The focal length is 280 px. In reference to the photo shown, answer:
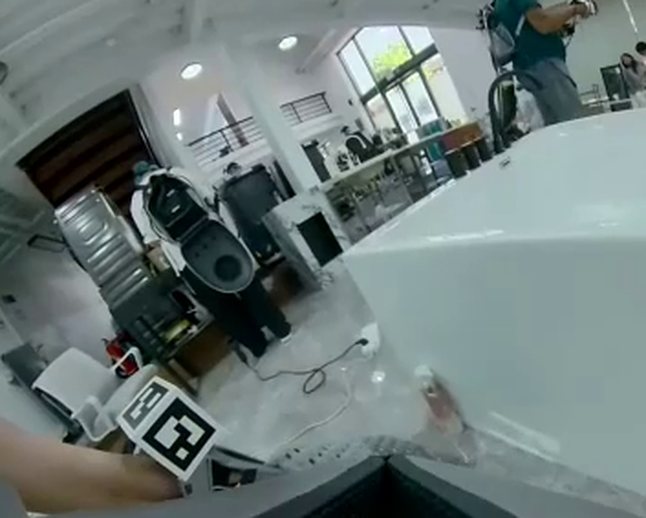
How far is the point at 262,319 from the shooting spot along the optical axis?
2004 millimetres

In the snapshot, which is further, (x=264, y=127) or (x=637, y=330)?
(x=264, y=127)

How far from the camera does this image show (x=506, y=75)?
79.9 cm

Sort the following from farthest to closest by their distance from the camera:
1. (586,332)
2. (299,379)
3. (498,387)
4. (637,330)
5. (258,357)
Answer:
(258,357), (299,379), (498,387), (586,332), (637,330)

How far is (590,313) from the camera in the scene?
8.83 inches

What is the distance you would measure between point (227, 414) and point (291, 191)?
241.8 centimetres

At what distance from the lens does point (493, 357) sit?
401 mm

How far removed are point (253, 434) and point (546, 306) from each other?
4.390 ft

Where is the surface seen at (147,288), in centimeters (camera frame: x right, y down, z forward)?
(-128.8, 16.5, 197.4)

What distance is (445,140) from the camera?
3736 mm

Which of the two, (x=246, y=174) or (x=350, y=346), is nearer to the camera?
(x=350, y=346)

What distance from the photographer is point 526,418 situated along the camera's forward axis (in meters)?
0.396

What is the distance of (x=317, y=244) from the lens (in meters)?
2.532

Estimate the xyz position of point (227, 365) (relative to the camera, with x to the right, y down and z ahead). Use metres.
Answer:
(-0.807, 0.831, 2.195)

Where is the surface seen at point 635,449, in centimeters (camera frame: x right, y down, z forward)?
(49.0, 28.6, 19.4)

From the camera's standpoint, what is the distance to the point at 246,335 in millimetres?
1973

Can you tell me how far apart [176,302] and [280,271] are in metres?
1.014

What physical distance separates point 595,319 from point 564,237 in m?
0.112

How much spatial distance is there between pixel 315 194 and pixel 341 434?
2.068 m

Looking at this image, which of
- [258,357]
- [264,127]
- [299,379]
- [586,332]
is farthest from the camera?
[264,127]

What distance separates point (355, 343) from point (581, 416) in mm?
1059

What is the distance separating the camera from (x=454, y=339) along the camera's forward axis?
0.465 meters
